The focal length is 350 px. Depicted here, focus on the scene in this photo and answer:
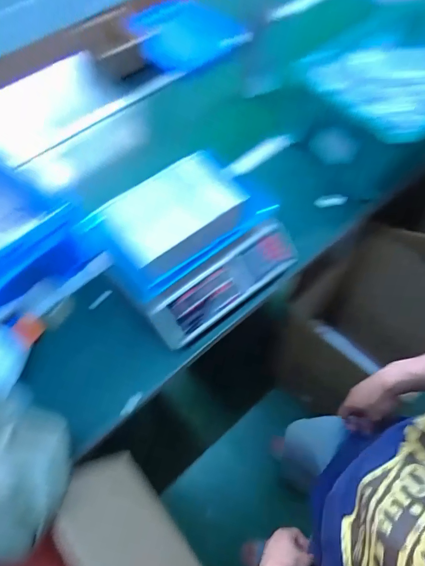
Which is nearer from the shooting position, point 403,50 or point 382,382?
point 382,382

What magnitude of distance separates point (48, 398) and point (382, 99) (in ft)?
3.663

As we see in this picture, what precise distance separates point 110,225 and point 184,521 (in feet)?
3.232

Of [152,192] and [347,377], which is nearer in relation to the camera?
[152,192]

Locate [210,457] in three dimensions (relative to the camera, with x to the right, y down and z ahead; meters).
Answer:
(-0.013, 0.673, 1.222)

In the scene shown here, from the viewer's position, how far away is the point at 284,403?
1.379m

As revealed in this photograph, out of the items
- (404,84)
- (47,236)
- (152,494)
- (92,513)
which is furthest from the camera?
(404,84)

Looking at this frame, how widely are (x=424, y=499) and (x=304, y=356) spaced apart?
1.085m

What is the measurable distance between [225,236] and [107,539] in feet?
1.890

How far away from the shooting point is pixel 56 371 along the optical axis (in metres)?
0.767

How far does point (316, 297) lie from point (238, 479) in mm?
726

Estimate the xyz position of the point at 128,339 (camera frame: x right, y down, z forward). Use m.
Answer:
(-0.209, 0.151, 0.832)

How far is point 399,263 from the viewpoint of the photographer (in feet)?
3.788

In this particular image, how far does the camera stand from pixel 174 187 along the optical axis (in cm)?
69.5

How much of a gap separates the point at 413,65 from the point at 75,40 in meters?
1.093

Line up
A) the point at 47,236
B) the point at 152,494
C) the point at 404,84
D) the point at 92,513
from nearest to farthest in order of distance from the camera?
1. the point at 92,513
2. the point at 152,494
3. the point at 47,236
4. the point at 404,84

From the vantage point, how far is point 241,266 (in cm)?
75.9

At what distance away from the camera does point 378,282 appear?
1.197 metres

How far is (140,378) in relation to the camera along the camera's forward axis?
33.12 inches

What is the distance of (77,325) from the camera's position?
0.787 m

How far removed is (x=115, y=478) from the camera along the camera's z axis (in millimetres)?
599

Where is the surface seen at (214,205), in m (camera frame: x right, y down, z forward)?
(-0.001, -0.130, 0.696)
